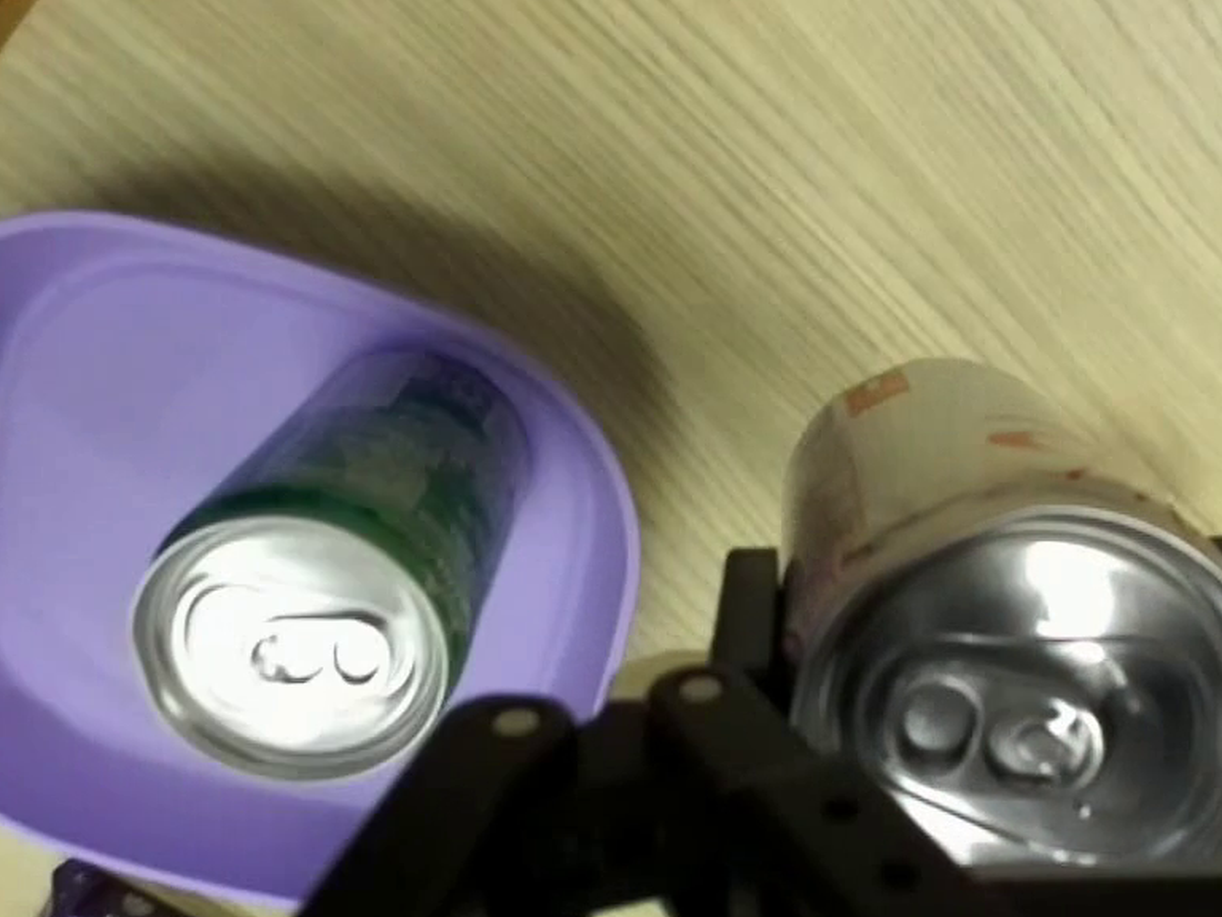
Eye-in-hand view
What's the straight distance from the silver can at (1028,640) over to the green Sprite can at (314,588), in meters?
0.125 m.
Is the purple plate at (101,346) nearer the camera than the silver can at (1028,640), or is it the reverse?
The silver can.
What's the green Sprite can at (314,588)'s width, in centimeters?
4.9 cm.
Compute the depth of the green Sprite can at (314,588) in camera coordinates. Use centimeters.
19.7 cm.
